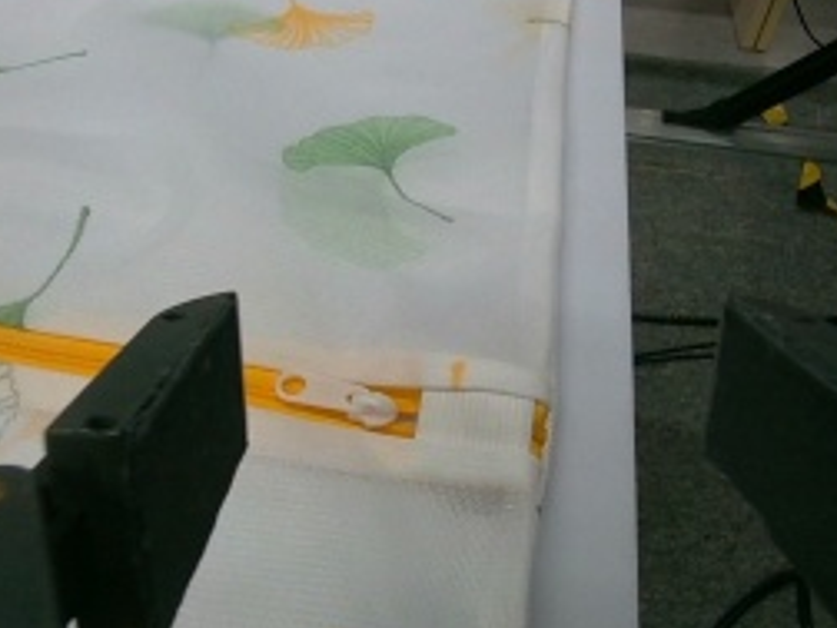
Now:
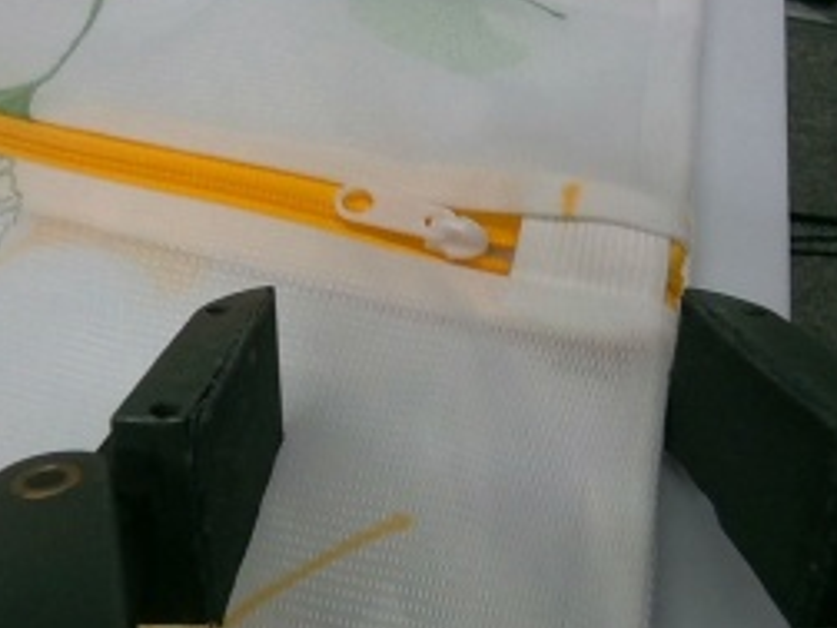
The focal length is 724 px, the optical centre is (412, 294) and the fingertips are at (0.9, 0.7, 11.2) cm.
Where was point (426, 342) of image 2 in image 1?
[352, 496]
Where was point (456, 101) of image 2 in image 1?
[369, 295]
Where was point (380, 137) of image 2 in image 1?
[309, 329]
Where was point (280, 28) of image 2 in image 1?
[226, 239]
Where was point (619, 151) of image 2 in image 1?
[495, 331]
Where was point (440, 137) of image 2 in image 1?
[357, 325]
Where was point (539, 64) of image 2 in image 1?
[434, 261]
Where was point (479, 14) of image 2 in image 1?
[386, 221]
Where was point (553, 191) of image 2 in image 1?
[444, 367]
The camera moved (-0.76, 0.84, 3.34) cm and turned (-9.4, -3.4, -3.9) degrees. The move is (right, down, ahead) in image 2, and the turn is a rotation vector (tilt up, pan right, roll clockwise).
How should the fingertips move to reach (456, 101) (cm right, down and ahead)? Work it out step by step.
Match in image 1: (369, 295)
Lens distortion: small
With the camera's turn undone = (369, 295) rotated by (9.4, 3.4, 3.9) degrees = (416, 174)
Parallax in y = 174 - 101 = 73 px
Pixels from centre = 174 - 294 = -120 px
Depth = (focal length × move down - pixels from centre × move ahead) / parallax = (724 × 0.84 - (-120) × 3.34) / 73 = (608.16 - (-400.8)) / 73 = 1008.96 / 73 = 13.8 cm
Right of the camera = (x - centre x) × depth / focal length = (456 - 412) × 13.8 / 724 = 0.8 cm
Down from the camera = (y - centre y) × depth / focal length = (101 - 294) × 13.8 / 724 = -3.7 cm
From the fingertips = (right, down, depth) - fingertips = (0.8, -3.7, 13.8) - (0.9, 0.7, 11.2) = (-0.1, -4.4, 2.6) cm
If I closed now, would that point be between the fingertips? no
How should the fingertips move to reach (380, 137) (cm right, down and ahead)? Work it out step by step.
Match in image 1: (309, 329)
Lens distortion: small
With the camera's turn undone = (309, 329) rotated by (9.4, 3.4, 3.9) degrees = (354, 204)
Parallax in y = 204 - 137 = 67 px
Pixels from centre = 204 - 294 = -90 px
Depth = (focal length × move down - pixels from centre × move ahead) / parallax = (724 × 0.84 - (-90) × 3.34) / 67 = (608.16 - (-300.6)) / 67 = 908.76 / 67 = 13.6 cm
Right of the camera = (x - centre x) × depth / focal length = (380 - 412) × 13.6 / 724 = -0.6 cm
Down from the camera = (y - centre y) × depth / focal length = (137 - 294) × 13.6 / 724 = -2.9 cm
From the fingertips = (right, down, depth) - fingertips = (-0.6, -2.9, 13.6) - (0.9, 0.7, 11.2) = (-1.5, -3.6, 2.4) cm
If I closed now, would that point be between the fingertips? no
